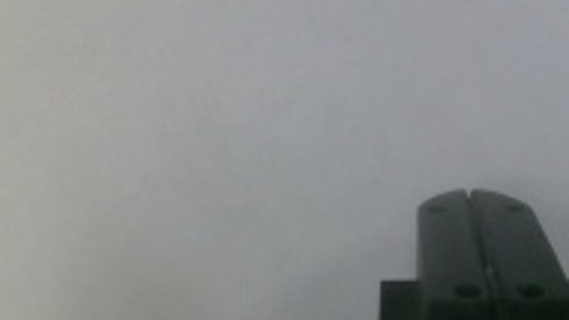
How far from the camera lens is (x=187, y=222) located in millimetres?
134

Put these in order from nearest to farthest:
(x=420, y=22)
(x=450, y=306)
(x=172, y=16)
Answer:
(x=450, y=306) < (x=420, y=22) < (x=172, y=16)

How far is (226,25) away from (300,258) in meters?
0.055

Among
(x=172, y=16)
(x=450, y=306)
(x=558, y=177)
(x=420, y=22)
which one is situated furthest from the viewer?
(x=172, y=16)

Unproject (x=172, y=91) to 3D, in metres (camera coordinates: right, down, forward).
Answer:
(-0.023, -0.014, 0.145)

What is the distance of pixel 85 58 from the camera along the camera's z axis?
157 mm

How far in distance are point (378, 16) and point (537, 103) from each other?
1.47 inches

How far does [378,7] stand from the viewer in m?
0.133

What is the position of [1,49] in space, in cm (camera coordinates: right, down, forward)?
(-6.4, -2.5, 16.7)

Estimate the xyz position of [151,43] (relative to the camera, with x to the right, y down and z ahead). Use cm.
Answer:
(-2.8, -2.5, 15.2)

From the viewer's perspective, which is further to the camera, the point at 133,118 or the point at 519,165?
the point at 133,118

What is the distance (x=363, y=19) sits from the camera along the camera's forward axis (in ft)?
0.438

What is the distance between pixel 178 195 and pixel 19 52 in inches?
2.26

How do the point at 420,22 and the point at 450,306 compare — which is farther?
the point at 420,22

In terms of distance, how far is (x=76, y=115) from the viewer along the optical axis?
0.153m

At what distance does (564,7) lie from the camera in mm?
118

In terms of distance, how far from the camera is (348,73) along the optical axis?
0.430ft

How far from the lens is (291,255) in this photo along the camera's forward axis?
0.123 m

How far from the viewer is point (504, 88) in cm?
11.8

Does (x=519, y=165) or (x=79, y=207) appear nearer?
(x=519, y=165)

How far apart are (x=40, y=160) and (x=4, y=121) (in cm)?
1.5

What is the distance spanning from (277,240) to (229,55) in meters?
0.042
